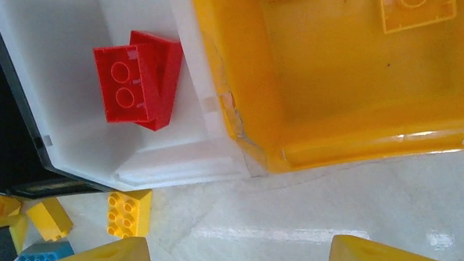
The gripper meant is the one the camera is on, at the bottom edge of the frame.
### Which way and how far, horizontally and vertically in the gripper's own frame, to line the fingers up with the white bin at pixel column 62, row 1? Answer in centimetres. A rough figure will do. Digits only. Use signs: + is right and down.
-12, -6

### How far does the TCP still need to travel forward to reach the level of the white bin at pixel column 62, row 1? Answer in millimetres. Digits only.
158

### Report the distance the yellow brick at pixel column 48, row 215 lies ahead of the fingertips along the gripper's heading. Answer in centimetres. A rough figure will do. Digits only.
17

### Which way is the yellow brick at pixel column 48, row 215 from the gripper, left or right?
left

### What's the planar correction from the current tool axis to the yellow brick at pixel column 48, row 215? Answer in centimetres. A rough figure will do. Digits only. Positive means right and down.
-19, 14

